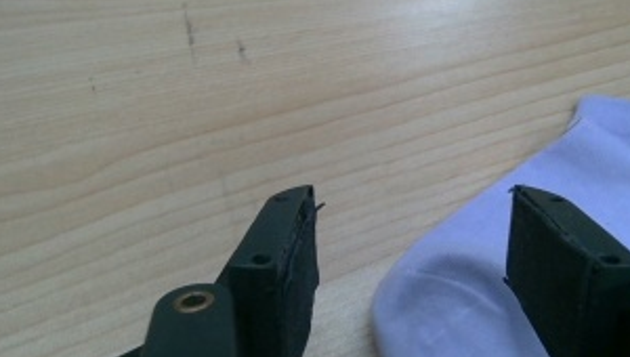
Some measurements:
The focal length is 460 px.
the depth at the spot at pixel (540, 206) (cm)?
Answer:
8.7 centimeters.
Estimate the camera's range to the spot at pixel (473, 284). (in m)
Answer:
0.141 meters.
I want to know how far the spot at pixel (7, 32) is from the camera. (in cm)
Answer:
22.0 centimeters.
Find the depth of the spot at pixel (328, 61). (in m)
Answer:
0.209 meters.
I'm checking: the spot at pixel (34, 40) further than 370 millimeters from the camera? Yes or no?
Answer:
No.
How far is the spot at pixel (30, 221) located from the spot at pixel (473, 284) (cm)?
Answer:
15.3 centimeters.
